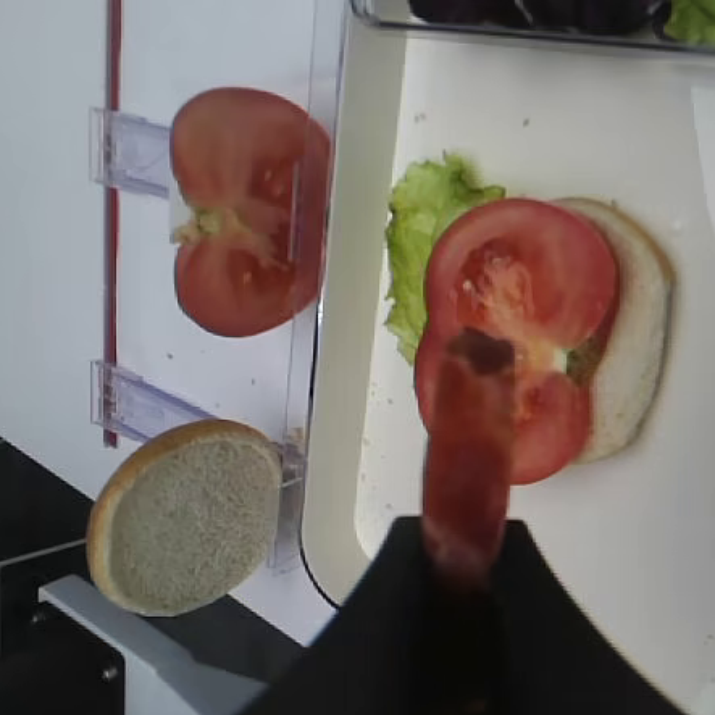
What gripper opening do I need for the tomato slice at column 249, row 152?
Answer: roughly 4.7 cm
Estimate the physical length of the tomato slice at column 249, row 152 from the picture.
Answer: roughly 9.2 cm
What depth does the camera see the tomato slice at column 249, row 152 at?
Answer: roughly 29.3 cm
